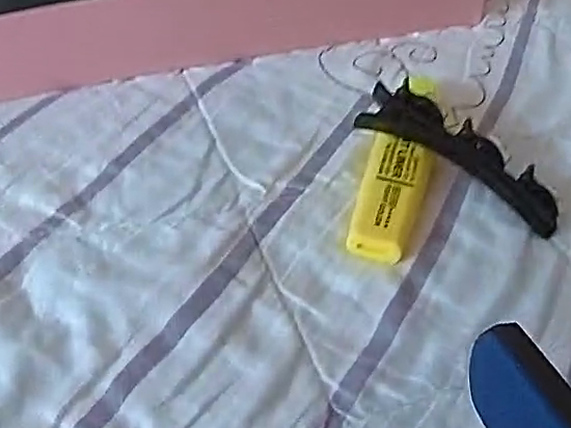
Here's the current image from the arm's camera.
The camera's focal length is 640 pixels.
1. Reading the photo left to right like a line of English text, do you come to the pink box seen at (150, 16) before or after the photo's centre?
before
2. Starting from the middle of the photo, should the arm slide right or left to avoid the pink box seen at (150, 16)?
right
